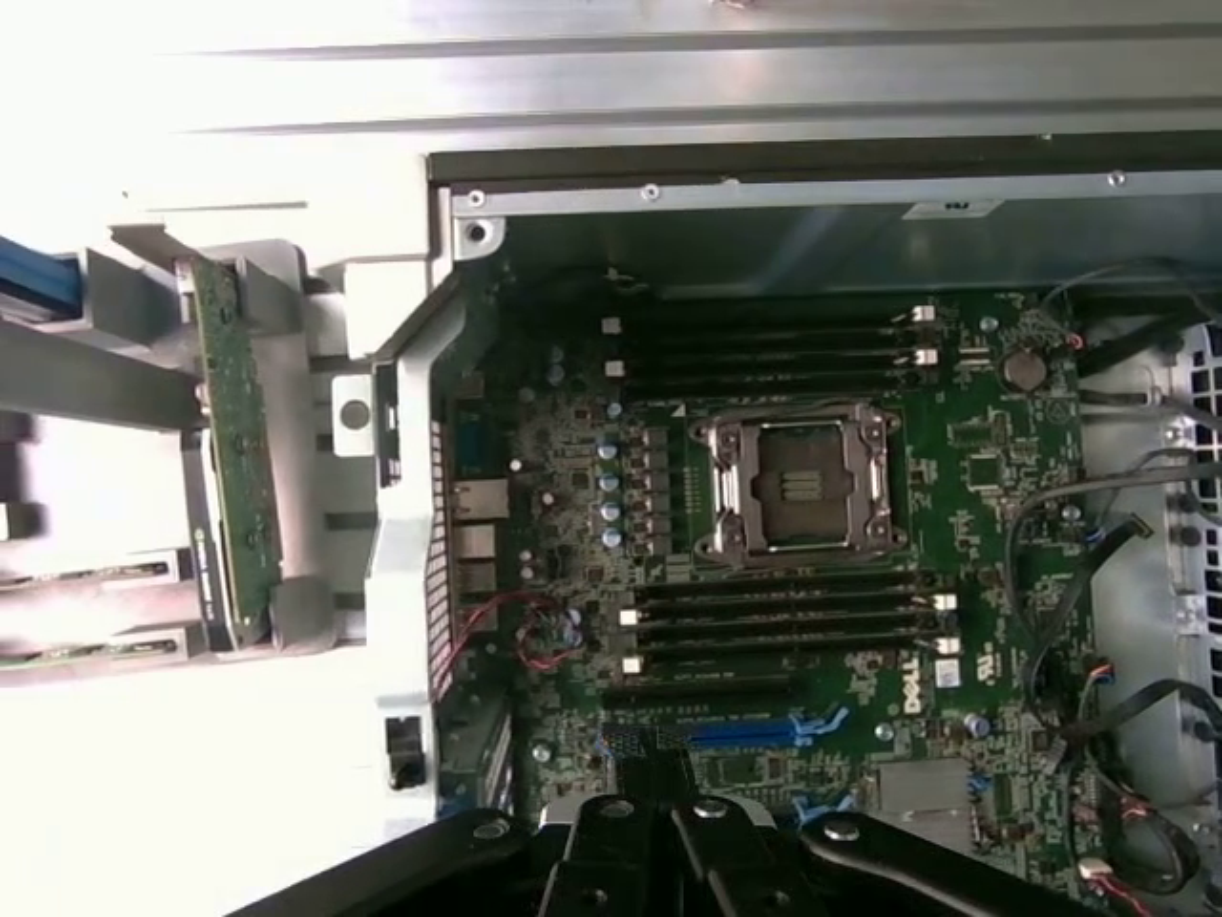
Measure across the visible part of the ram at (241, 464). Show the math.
Physical size ≈ 16.3 cm
Edge pixels: (218, 263), (262, 639)
Size in pixels = sqrt((262 - 218)^2 + (639 - 263)^2) = 379 px
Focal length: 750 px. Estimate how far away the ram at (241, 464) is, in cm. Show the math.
Distance = focal length * physical size / size in pixels = 750 * 16.3 / 379 = 32.3 cm
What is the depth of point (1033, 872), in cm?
36.4
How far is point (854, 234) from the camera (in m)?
0.281
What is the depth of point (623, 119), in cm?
38.9
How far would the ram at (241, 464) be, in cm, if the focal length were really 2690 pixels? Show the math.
Distance = focal length * physical size / size in pixels = 2690 * 16.3 / 379 = 115.7 cm
